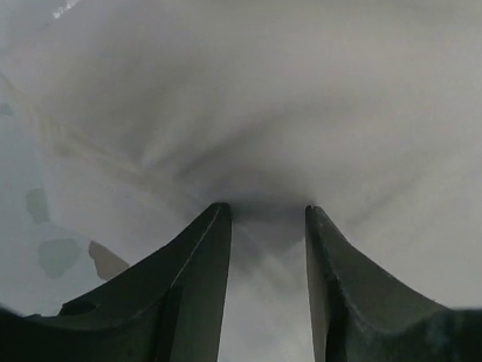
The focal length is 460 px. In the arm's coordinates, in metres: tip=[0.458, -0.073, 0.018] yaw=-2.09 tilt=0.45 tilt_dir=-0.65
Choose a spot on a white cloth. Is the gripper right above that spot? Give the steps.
White cloth: at (410, 48)
Where the gripper would land: (266, 205)
Offset right in the picture: about 0.043 m
Offset up in the picture: about 0.052 m
Picture right, in the arm's axes = (cos(yaw), sin(yaw)) = (cos(-2.09), sin(-2.09)) = (-0.496, -0.868)
Picture up, in the arm's axes = (-sin(yaw), cos(yaw)) = (0.868, -0.496)
Move = offset right * picture right + offset up * picture up = 0.043 * (-0.496, -0.868) + 0.052 * (0.868, -0.496) = (0.024, -0.063) m
Goal = tip + move = (0.458, -0.073) + (0.024, -0.063) = (0.482, -0.136) m
Length of the move = sqrt(0.024^2 + (-0.063)^2) = 0.067 m
Lined up (within 0.02 m)? 0.067 >= 0.02, so no
